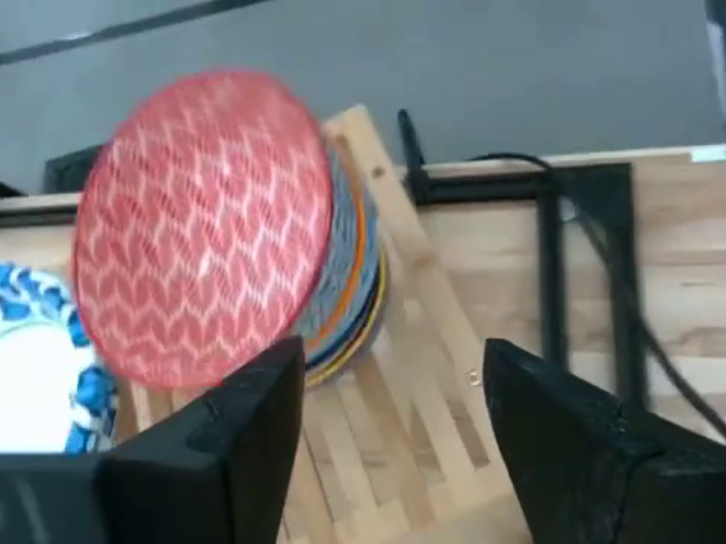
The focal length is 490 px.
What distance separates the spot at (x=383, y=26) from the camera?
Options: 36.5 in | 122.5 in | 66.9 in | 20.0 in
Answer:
66.9 in
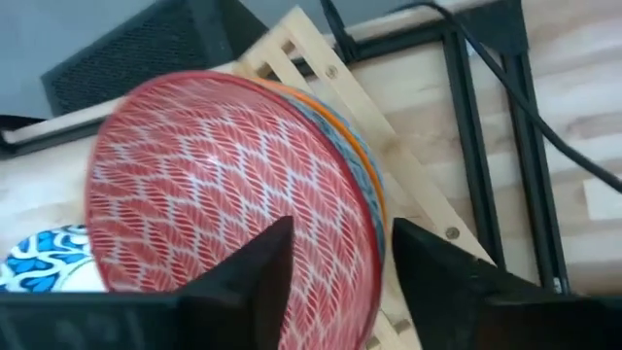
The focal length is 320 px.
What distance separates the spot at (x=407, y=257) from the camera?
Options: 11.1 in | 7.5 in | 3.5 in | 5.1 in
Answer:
3.5 in
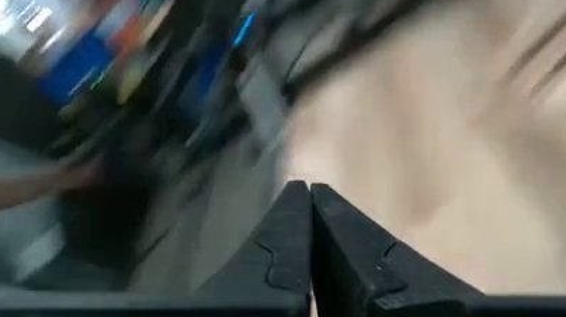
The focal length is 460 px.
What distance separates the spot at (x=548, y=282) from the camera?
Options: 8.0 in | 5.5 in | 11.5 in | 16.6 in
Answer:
11.5 in
